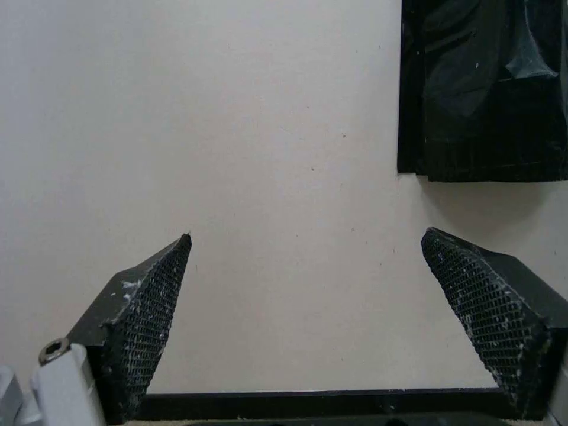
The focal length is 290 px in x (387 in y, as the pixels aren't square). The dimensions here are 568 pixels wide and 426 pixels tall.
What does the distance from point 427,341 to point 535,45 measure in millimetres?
420

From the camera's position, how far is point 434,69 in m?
0.47

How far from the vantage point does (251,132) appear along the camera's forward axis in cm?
54.9

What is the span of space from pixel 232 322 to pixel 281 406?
0.603ft

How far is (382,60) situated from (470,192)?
0.24 metres

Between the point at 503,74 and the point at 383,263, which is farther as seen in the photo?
the point at 383,263

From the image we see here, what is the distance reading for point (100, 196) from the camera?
0.60 meters

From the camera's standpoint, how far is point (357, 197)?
552mm

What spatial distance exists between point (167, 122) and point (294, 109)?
250 mm

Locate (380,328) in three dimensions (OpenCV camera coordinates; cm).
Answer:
(19.7, 17.2, 60.0)

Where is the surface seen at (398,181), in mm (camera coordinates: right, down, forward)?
(211, -50, 538)

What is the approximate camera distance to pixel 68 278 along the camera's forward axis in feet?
2.10

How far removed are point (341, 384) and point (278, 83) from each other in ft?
1.60

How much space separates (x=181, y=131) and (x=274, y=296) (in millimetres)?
312

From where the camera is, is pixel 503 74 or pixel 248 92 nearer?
pixel 503 74

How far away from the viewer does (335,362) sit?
62.6 centimetres

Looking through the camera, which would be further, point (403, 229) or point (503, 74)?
point (403, 229)

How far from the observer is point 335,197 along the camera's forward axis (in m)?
0.56

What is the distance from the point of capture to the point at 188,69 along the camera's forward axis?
53.9cm

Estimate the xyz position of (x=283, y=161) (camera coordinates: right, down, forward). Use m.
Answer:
(-0.003, -0.080, 0.554)

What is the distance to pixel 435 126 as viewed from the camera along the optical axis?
0.48 metres
